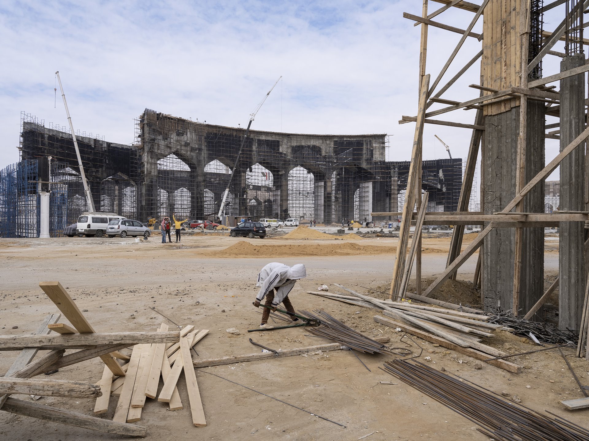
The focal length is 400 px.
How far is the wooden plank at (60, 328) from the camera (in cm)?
317.2
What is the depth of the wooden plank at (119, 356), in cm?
454.7
